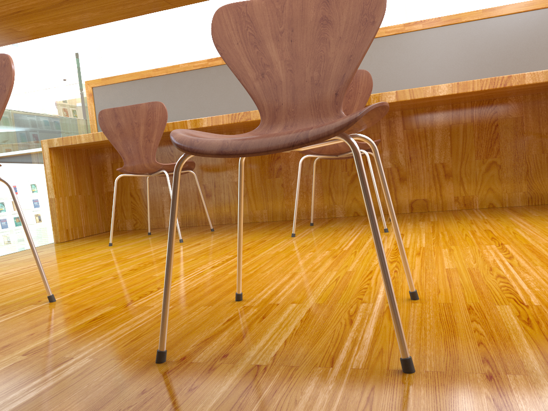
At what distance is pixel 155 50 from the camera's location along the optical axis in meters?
11.0

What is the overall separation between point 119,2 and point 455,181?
220 centimetres

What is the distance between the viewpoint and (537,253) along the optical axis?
1342 millimetres

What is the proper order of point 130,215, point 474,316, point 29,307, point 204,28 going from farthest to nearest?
1. point 204,28
2. point 130,215
3. point 29,307
4. point 474,316

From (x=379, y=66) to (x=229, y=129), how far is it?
90cm

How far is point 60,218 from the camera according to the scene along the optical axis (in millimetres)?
2798

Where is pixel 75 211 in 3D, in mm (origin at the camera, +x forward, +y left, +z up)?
(2919, 1220, -35)

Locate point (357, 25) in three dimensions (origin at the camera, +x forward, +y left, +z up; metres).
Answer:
(0.98, -0.17, 0.37)

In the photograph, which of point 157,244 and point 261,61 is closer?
point 261,61

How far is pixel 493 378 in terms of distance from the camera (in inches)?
25.0

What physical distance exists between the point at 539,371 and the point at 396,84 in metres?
2.17

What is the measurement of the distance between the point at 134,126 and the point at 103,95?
1.04m

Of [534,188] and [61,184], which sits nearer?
[534,188]

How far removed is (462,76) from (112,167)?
221 centimetres

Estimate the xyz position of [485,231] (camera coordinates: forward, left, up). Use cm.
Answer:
(177, -79, -10)

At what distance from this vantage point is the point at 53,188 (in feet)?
9.06

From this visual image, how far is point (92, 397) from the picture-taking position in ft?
2.28

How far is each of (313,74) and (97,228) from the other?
2.46 metres

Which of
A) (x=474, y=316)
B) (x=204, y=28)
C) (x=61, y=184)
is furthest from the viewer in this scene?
(x=204, y=28)

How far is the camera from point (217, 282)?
1.37 metres

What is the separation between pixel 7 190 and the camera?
8.22 ft

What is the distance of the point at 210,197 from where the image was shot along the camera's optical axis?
296cm
